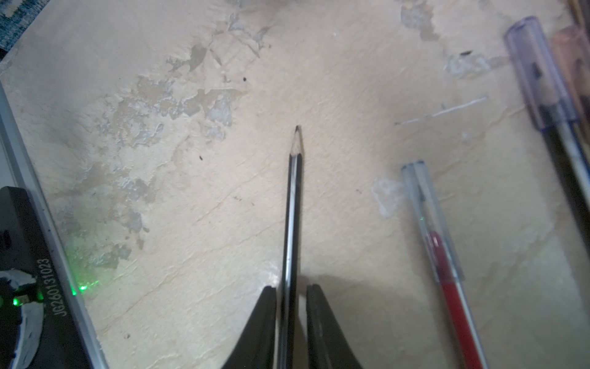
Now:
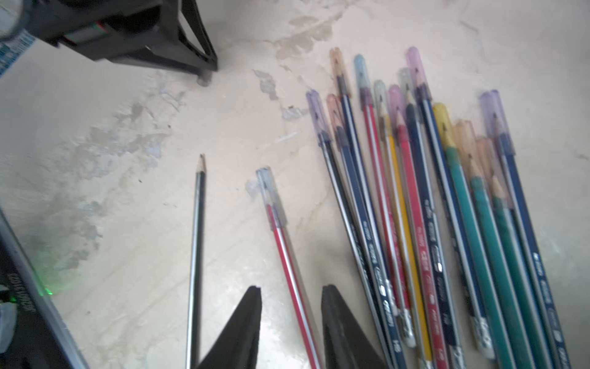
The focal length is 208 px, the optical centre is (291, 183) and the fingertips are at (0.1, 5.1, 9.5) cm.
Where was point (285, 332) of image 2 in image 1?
out of view
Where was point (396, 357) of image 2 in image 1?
out of view
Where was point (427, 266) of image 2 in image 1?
out of view
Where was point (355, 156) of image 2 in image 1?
out of view
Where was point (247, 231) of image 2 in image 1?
[378, 267]
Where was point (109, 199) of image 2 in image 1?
[158, 178]
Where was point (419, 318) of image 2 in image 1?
out of view
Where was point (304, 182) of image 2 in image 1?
[499, 196]
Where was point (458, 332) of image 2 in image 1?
out of view
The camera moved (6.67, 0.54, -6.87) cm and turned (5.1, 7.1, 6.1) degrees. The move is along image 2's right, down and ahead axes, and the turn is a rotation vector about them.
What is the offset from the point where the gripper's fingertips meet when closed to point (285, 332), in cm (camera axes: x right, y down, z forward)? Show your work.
Match in image 1: out of view, so can't triangulate
Depth by eye ~ 14.2 cm
Right of the camera ~ -0.4 cm
Down from the camera ~ 9.5 cm
From the fingertips = (right, down, depth) - fingertips = (-0.4, 9.5, 14.2) - (0.1, 5.1, 9.5) = (-0.5, 4.4, 4.7) cm
Would the fingertips close on that exact spot? no
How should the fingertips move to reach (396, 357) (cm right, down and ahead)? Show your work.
Match in image 1: out of view, so can't triangulate
Depth by eye ~ 11.8 cm
Right of the camera ~ 6.0 cm
Down from the camera ~ 9.3 cm
From the fingertips = (right, down, depth) - fingertips = (6.0, 9.3, 11.8) - (0.1, 5.1, 9.5) = (5.9, 4.2, 2.3) cm
Would the fingertips close on that exact spot? no
